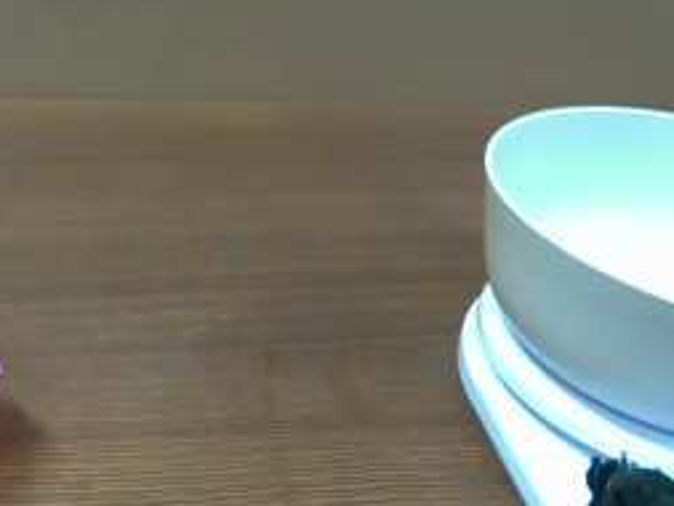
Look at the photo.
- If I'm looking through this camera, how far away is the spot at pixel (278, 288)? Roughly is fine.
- 0.43 m or so.
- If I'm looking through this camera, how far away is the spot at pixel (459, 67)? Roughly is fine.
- 0.65 m or so.
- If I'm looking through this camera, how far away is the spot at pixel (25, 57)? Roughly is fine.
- 0.57 m or so.
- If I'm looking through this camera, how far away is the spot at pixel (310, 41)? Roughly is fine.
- 0.61 m or so.
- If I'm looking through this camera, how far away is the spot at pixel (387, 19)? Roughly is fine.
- 0.62 m or so.
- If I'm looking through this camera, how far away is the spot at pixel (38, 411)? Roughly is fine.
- 0.34 m or so.
